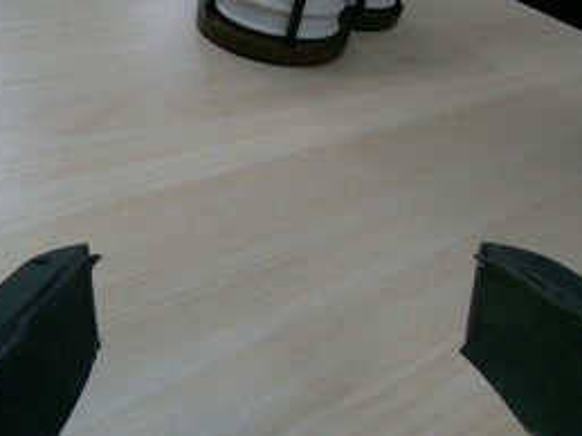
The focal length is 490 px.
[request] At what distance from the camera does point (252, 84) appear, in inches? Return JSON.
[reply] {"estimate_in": 11.3}
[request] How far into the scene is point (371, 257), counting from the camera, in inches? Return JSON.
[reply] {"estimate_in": 7.9}
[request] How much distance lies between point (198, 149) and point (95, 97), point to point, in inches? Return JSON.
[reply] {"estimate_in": 2.5}
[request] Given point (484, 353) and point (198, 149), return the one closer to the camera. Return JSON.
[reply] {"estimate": "point (484, 353)"}
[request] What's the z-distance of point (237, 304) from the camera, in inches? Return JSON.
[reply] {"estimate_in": 6.5}
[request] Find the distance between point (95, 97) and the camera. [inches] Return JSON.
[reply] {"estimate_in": 9.5}
